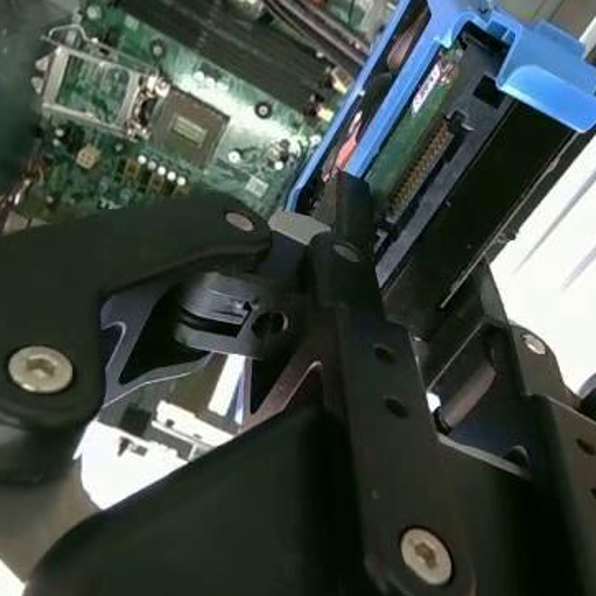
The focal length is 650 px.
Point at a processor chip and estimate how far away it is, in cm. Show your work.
Position in the image: (186, 124)
Edges: (159, 112), (217, 142)
Apparent span = sqrt((217 - 159)^2 + (142 - 112)^2) = 65 px
Actual span: about 4.3 cm
Depth = focal length * actual span / apparent span = 650 * 4.3 / 65 = 43.0 cm
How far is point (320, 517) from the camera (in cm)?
7.1
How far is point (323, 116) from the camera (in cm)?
41.0
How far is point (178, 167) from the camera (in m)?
0.45
